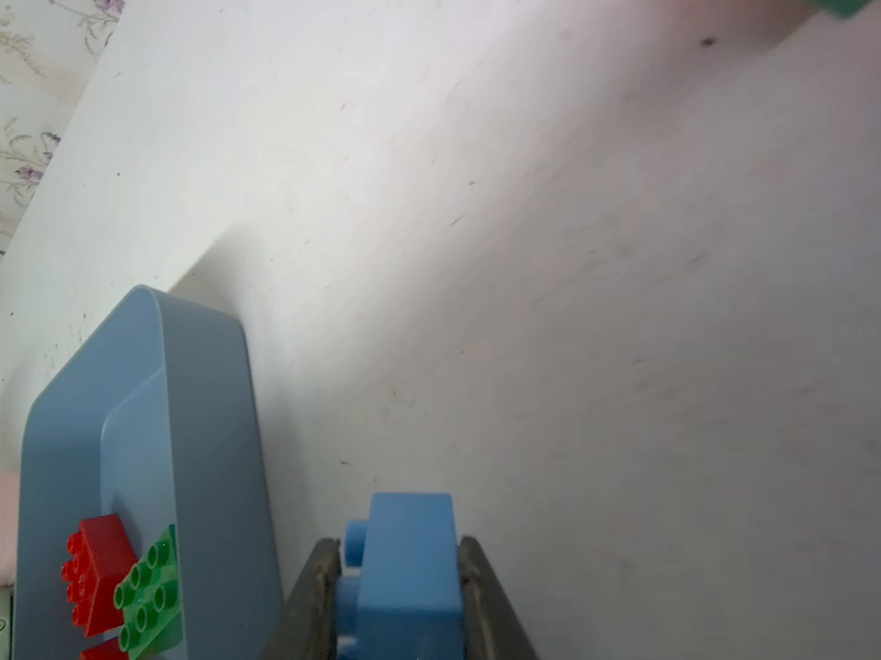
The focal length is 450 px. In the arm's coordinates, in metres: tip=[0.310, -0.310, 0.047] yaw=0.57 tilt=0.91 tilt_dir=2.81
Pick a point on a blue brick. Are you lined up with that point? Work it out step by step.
Blue brick: at (408, 604)
Spot straight below the gripper: (484, 522)
Offset right in the image ≈ 0.017 m (measured in the arm's xy plane; from this camera angle, the point appears left of the landing spot)
Offset up in the image ≈ 0.001 m
Image right, in the arm's axes = (cos(yaw), sin(yaw)) = (cos(0.57), sin(0.57)) = (0.842, 0.540)
Image up, in the arm's axes = (-sin(yaw), cos(yaw)) = (-0.540, 0.842)
Move = offset right · image right + offset up · image up = 0.017 · (0.842, 0.540) + 0.001 · (-0.540, 0.842) = (0.014, 0.010) m
Goal = tip + move = (0.310, -0.310) + (0.014, 0.010) = (0.324, -0.300) m
Distance to move = √(0.014² + 0.010²) = 0.017 m
Lined up (within 0.02 m)? 0.017 < 0.02, so yes
